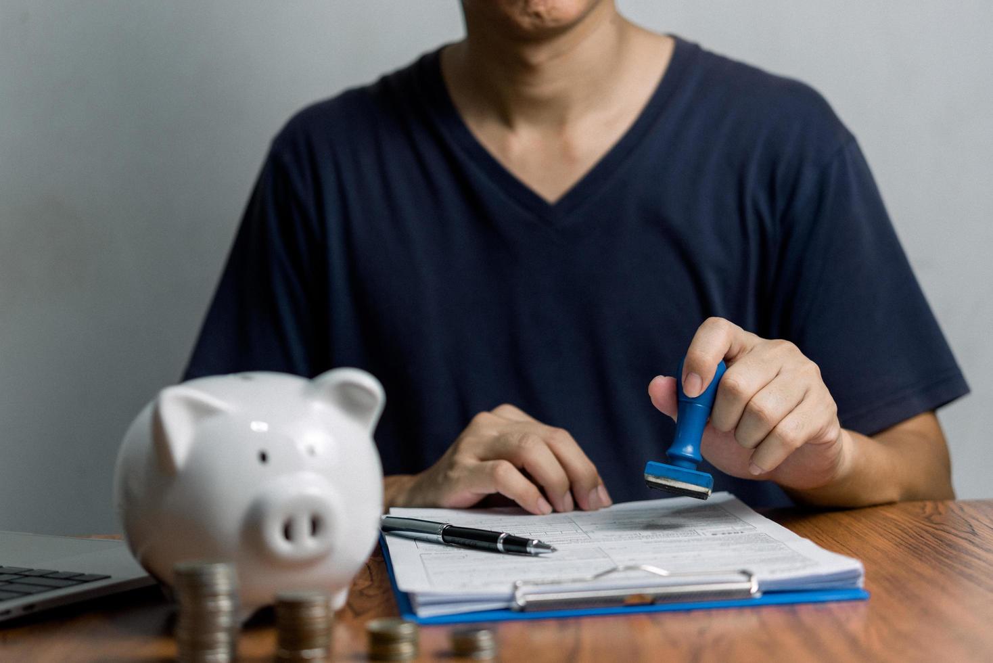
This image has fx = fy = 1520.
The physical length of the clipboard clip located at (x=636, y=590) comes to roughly 11.2 centimetres.
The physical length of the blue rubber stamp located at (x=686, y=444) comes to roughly 7.5 centimetres.
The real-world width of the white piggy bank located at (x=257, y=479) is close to 11.5 centimetres.
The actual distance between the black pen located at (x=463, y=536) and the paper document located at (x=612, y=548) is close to 8.2 centimetres.
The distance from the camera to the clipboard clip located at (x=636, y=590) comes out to 70.3 centimetres.
